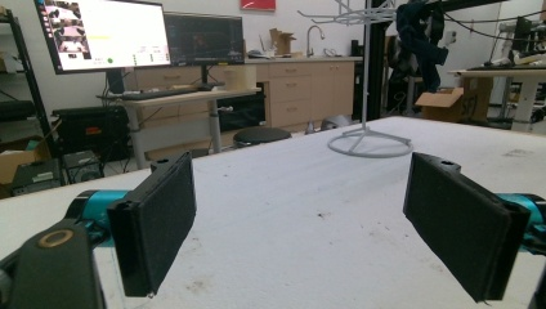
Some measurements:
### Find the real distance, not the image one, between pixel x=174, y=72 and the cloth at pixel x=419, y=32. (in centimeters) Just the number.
240

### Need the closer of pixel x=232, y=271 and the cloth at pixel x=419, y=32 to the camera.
pixel x=232, y=271

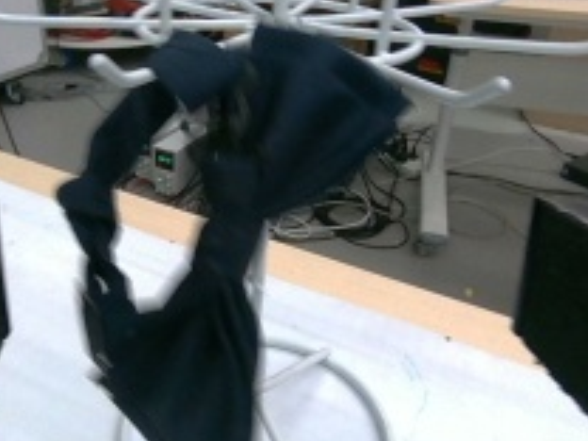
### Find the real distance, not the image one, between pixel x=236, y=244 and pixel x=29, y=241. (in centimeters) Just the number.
33

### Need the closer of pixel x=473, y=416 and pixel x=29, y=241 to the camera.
pixel x=473, y=416

